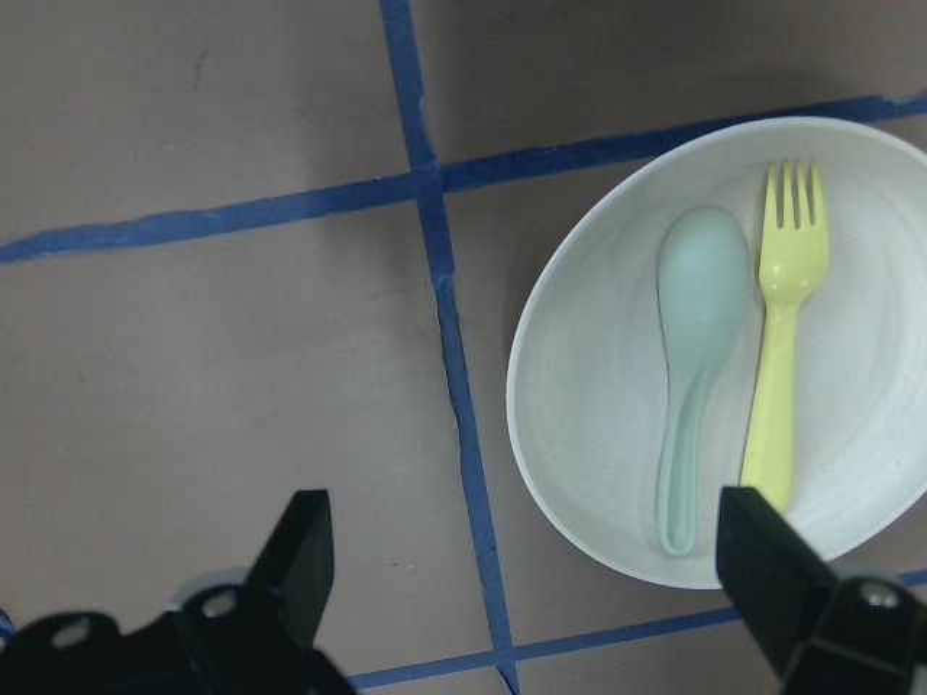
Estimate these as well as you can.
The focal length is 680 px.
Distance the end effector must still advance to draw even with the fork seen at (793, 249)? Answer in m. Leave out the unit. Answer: 0.111
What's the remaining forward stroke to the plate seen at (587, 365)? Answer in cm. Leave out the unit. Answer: 13.0
